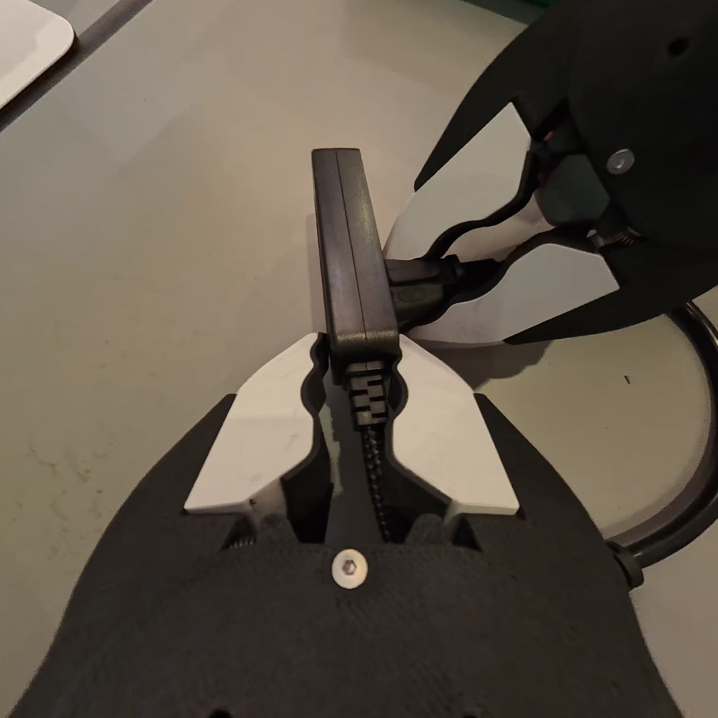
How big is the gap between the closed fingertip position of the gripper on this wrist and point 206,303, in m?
0.101

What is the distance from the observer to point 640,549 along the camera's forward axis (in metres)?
0.137

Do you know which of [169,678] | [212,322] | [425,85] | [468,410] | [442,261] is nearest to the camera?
[169,678]

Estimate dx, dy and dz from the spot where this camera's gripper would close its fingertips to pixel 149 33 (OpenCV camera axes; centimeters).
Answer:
(-16.5, -24.8, 9.4)

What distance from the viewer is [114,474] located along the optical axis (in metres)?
0.157

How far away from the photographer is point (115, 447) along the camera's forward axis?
16.1 cm

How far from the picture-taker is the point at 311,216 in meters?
0.194

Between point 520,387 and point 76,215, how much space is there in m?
0.296

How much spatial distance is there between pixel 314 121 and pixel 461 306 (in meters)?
0.184

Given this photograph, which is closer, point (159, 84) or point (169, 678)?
point (169, 678)

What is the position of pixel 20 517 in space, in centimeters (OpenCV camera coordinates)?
(-17.2, 8.1, 15.3)

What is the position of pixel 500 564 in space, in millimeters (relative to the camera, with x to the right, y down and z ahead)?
(25, 37, 54)

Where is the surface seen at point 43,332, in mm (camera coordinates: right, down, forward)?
(-186, -16, 177)

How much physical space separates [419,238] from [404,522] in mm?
111

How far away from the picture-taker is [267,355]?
17.2cm

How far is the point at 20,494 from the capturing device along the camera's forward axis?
156mm

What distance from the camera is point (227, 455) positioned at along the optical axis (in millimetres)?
74

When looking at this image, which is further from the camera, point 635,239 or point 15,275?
point 15,275

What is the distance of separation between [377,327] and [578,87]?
3.45 inches

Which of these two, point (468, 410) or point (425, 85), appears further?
point (425, 85)

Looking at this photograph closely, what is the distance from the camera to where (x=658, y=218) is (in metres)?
0.086

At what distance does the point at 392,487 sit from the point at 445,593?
0.090ft

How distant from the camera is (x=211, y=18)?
0.789 ft

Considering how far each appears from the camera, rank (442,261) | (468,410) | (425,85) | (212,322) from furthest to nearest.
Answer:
(425,85) > (212,322) > (442,261) > (468,410)

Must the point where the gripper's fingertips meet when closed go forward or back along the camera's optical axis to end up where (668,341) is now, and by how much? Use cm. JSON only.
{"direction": "forward", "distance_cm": 2.5}

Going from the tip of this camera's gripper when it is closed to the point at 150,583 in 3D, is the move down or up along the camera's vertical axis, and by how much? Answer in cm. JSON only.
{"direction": "down", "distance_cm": 4.7}

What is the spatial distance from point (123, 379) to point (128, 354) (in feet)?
0.047
